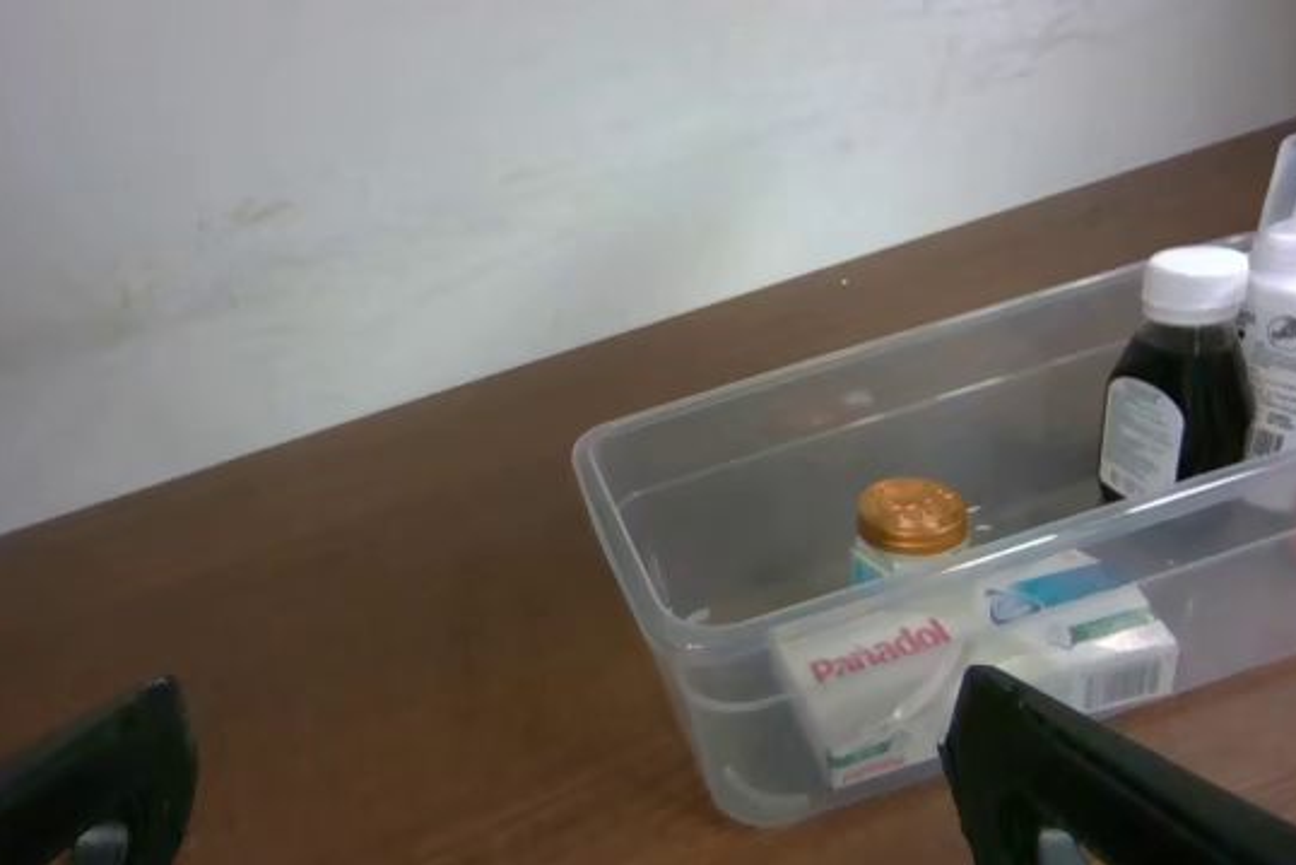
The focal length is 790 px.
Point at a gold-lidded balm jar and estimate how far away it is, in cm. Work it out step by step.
Location: (916, 528)
Opposite edges: (858, 530), (969, 530)
Size in pixels = 969 - 858 = 111 px
True size ≈ 3.9 cm
Distance = focal length * true size / size in pixels = 790 * 3.9 / 111 = 27.8 cm
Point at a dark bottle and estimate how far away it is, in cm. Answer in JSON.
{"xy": [1179, 386], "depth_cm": 29.1}
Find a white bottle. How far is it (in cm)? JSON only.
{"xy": [1294, 297], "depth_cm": 27.7}
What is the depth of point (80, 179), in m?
0.50
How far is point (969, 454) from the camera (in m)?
0.34
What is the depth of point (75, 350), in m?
0.54
